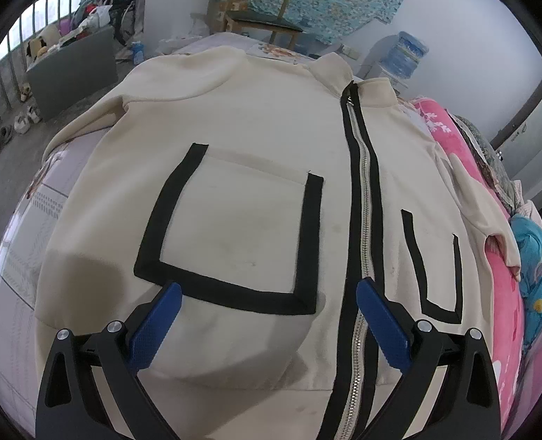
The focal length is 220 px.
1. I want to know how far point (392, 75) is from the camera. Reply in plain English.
I'd estimate 116.1 centimetres.
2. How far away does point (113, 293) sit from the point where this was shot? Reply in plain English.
The camera is 10.0 centimetres from point (113, 293).
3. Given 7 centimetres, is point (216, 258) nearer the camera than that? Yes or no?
No
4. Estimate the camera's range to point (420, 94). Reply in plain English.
Roughly 121.4 centimetres.
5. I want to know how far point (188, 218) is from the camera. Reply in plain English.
It's about 13.1 centimetres away.
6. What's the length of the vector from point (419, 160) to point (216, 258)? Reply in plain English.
Roughly 34.9 centimetres.
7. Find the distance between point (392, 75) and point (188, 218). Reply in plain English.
I get 178.7 centimetres.
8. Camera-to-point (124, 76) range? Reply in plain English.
About 85.9 centimetres.
